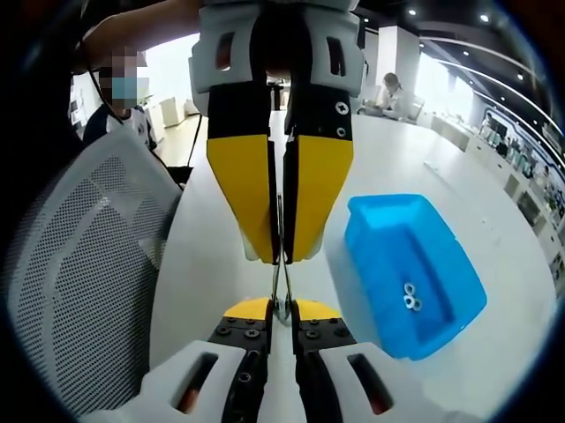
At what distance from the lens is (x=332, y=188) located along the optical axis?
2.48 inches

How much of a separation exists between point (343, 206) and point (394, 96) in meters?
2.335

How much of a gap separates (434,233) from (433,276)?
0.052 meters

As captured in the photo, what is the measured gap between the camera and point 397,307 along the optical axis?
11.0 centimetres

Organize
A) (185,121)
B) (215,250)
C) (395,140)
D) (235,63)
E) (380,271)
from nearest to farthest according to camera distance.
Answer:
(235,63) → (380,271) → (215,250) → (395,140) → (185,121)

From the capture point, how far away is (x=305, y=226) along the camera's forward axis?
6.6cm

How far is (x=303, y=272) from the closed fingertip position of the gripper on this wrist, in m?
0.059

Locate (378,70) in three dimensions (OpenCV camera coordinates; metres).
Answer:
(1.933, -3.027, 2.634)

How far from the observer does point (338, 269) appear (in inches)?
7.30

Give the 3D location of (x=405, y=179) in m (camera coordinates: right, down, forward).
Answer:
(0.247, -0.074, 0.322)

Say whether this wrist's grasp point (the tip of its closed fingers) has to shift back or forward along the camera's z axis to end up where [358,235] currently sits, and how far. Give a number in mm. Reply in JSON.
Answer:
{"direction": "forward", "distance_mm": 49}

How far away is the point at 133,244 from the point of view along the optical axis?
0.175 m

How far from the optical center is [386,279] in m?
0.129

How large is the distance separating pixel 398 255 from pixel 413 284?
0.042 meters

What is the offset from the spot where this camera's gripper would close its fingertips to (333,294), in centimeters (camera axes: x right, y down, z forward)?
(4.2, 1.5, 3.9)

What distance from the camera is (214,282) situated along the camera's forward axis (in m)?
0.171

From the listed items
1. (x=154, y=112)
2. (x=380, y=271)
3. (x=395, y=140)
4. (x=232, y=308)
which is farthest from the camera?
(x=154, y=112)

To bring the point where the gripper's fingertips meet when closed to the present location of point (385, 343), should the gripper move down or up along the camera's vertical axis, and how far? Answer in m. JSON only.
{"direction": "down", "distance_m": 0.050}

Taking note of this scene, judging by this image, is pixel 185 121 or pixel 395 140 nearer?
pixel 395 140

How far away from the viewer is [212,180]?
0.999ft

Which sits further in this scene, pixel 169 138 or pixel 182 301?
pixel 169 138

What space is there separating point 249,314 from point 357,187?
0.270 metres

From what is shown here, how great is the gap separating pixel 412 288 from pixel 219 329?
7.59 inches

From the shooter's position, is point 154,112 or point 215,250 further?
point 154,112

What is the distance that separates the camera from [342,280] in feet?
0.576

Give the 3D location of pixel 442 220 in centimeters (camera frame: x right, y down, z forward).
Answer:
(18.7, 0.7, 16.3)

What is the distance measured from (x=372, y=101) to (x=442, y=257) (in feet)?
10.746
